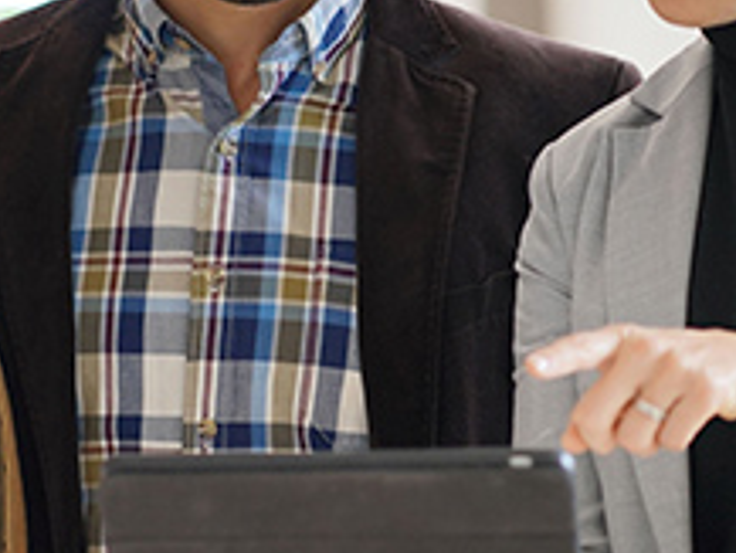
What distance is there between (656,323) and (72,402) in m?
0.52

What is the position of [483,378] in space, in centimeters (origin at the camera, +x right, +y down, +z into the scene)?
(9, 8, 183)

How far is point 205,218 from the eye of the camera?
1.86m

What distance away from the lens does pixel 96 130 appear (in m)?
1.93

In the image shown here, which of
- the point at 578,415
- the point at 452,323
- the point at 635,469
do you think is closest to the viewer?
the point at 578,415

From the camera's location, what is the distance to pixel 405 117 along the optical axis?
1.87 m

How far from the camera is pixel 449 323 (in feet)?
5.97

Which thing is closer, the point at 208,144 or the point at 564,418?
the point at 564,418

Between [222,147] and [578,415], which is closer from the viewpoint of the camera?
[578,415]

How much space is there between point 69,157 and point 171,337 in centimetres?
18

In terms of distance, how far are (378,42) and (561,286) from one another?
0.35m

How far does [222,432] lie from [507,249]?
26 centimetres

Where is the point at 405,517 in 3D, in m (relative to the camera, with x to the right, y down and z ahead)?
(0.02, 0.13, 1.27)

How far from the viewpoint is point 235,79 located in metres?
1.94

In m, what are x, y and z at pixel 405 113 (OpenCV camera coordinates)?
(0.03, -0.13, 1.87)

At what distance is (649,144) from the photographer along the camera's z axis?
1.60 meters

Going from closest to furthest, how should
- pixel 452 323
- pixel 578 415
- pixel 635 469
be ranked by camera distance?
pixel 578 415 → pixel 635 469 → pixel 452 323

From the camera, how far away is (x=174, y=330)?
1.85m

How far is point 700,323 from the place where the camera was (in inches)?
59.9

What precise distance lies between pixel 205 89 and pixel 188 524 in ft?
2.25

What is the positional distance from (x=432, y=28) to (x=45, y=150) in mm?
328

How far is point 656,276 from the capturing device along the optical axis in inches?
60.8

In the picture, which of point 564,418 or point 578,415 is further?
point 564,418
